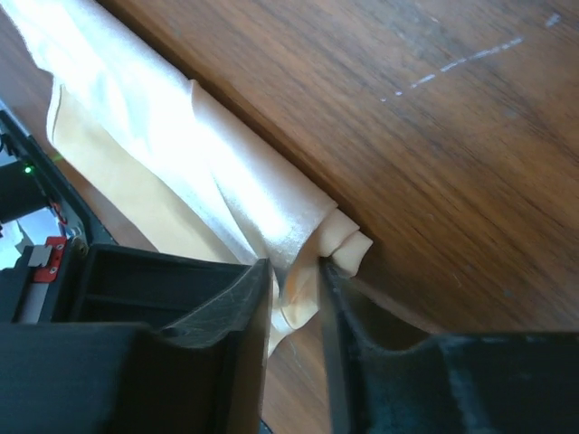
The side-to-side move that centers the gripper on the cloth located at (202,185) is 2 in to the left.
The cloth located at (202,185) appears at a camera distance of 7 in.
